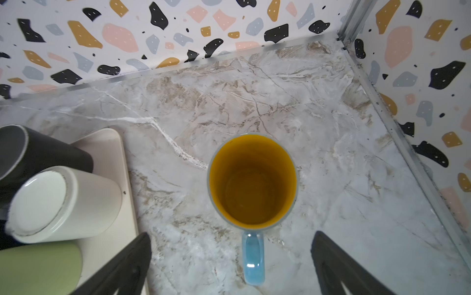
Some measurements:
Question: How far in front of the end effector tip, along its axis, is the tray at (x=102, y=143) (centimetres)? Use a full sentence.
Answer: The approach depth from the fingertips to the tray at (x=102, y=143) is about 22 cm.

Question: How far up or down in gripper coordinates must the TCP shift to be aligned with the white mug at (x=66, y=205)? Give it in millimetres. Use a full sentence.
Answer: For the arm to point straight at the white mug at (x=66, y=205), its up/down shift in the gripper frame is 52 mm down.

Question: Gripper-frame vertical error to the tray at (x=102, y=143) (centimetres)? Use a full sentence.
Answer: The up/down offset of the tray at (x=102, y=143) from the tool axis, in the gripper's frame, is 5 cm down.

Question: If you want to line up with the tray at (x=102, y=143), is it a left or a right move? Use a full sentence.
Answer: For alignment with the tray at (x=102, y=143), the direction of travel is left.

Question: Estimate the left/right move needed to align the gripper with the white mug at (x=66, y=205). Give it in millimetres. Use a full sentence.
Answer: For the fingers to line up with the white mug at (x=66, y=205), the hand should shift 191 mm left.

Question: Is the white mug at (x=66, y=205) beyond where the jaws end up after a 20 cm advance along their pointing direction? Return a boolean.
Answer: false

